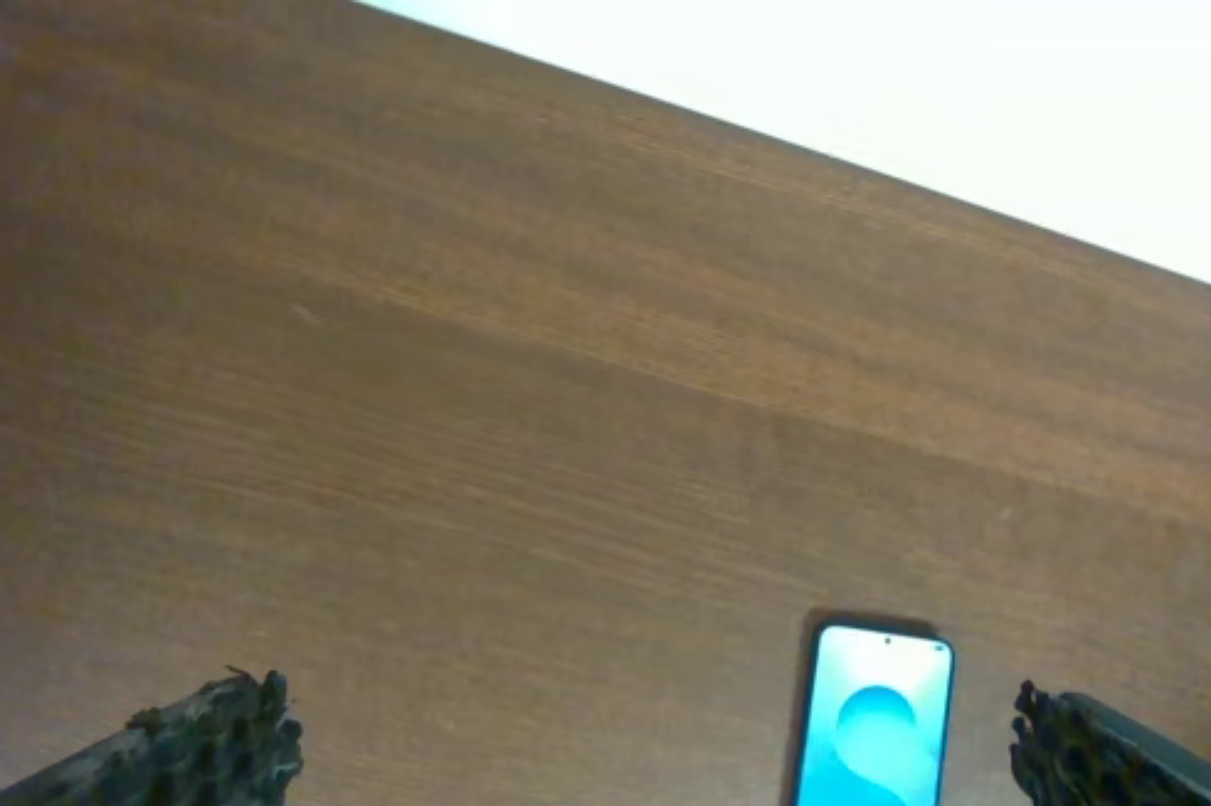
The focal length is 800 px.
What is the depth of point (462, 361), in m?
0.399
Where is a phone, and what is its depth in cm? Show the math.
Pixel: (881, 669)
Edges: (797, 752), (941, 768)
Size in the image = √((941 - 797)² + (768 - 752)²) = 145 px
True size ≈ 7.7 cm
Depth = focal length × true size / size in the image = 800 × 7.7 / 145 = 42.5 cm
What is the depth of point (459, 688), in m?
0.379
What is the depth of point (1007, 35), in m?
0.339
